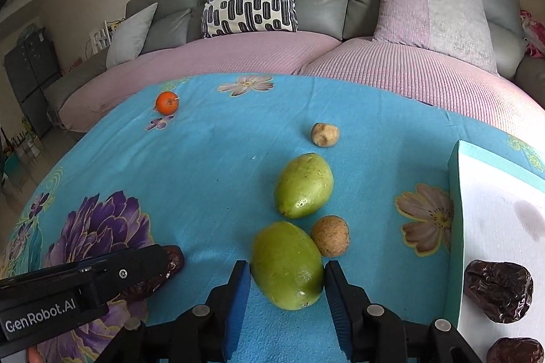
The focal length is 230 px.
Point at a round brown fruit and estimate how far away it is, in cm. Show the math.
Position in the image: (330, 236)
Endpoints: (321, 218), (343, 253)
Apparent span = sqrt((343 - 321)**2 + (253 - 218)**2) = 41 px
Actual span ~ 2.5 cm
Depth = focal length * actual span / apparent span = 230 * 2.5 / 41 = 14.0 cm
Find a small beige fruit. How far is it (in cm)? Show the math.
Position in the image: (324, 133)
Endpoints: (310, 132), (339, 138)
Apparent span = sqrt((339 - 310)**2 + (138 - 132)**2) = 30 px
Actual span ~ 2.7 cm
Depth = focal length * actual span / apparent span = 230 * 2.7 / 30 = 20.7 cm
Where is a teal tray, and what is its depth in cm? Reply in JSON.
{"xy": [459, 212], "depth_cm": 12.0}
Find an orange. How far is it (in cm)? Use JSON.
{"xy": [167, 102], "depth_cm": 27.6}
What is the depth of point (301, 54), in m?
0.494
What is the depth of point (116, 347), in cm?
5.0
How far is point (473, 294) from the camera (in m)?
0.095
